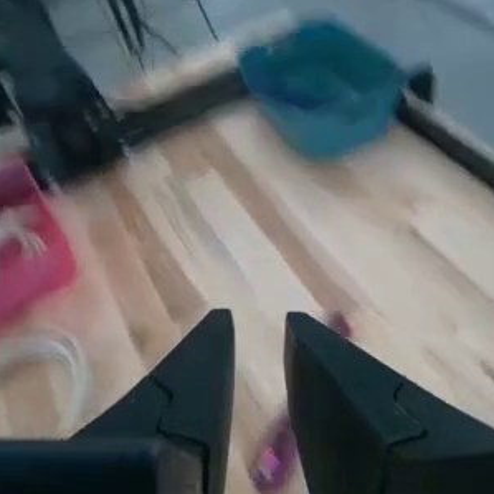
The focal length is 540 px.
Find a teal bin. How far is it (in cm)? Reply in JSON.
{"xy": [324, 80], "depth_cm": 74.9}
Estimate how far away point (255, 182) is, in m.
0.657
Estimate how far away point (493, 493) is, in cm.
4.1
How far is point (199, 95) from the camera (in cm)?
79.5
